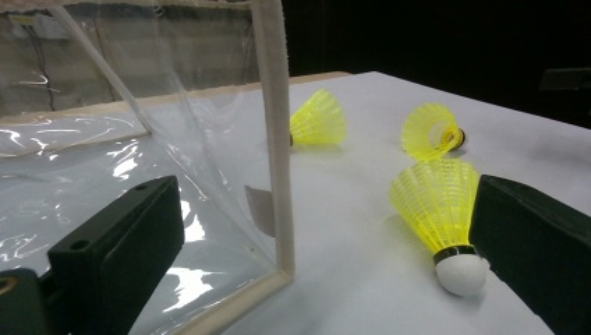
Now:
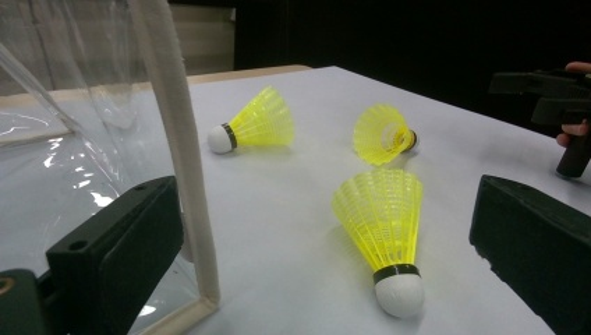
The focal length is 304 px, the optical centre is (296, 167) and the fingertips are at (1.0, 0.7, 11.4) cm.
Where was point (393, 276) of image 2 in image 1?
[454, 257]
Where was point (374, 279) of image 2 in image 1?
[434, 261]
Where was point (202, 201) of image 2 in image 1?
[287, 184]
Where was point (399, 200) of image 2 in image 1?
[457, 187]
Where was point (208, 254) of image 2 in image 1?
[288, 229]
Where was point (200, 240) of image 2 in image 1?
[282, 216]
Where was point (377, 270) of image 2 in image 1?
[436, 251]
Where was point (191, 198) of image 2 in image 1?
[279, 181]
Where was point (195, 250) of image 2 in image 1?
[278, 225]
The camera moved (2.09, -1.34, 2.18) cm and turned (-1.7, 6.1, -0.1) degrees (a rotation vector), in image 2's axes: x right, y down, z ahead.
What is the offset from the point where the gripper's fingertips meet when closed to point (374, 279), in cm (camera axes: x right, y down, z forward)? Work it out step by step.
Same point in image 1: (434, 261)
Lens distortion: small
With the camera's turn undone = (434, 261) rotated by (1.7, -6.1, 0.1) degrees = (396, 248)
Disparity in y = 248 - 279 = -31 px
Pixels from centre = 248 - 167 = 81 px
Depth = (focal length * move down - pixels from centre * move ahead) / disparity = (304 * (-1.34) - 81 * 2.18) / (-31) = (-407.36 - 176.58) / (-31) = -583.94 / (-31) = 18.8 cm
Right of the camera = (x - centre x) * depth / focal length = (374 - 296) * 18.8 / 304 = 4.8 cm
Down from the camera = (y - centre y) * depth / focal length = (279 - 167) * 18.8 / 304 = 6.9 cm
Offset = (right, down, depth) - fingertips = (4.8, 6.9, 18.8) - (1.0, 0.7, 11.4) = (3.8, 6.2, 7.4) cm
Between the fingers? no
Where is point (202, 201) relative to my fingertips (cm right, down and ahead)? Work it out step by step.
Same point in image 1: (287, 184)
Lens distortion: small
With the camera's turn undone = (287, 184) rotated by (1.7, -6.1, 0.1) degrees = (254, 175)
Disparity in x = 254 - 202 = 52 px
Pixels from centre = 254 - 296 = -42 px
Depth = (focal length * move right - pixels from centre * move ahead) / disparity = (304 * 2.09 - (-42) * 2.18) / 52 = (635.36 - (-91.56)) / 52 = 726.92 / 52 = 14.0 cm
Right of the camera = (x - centre x) * depth / focal length = (202 - 296) * 14.0 / 304 = -4.3 cm
Down from the camera = (y - centre y) * depth / focal length = (201 - 167) * 14.0 / 304 = 1.6 cm
Offset = (right, down, depth) - fingertips = (-4.3, 1.6, 14.0) - (1.0, 0.7, 11.4) = (-5.3, 0.9, 2.6) cm
Between the fingers? no
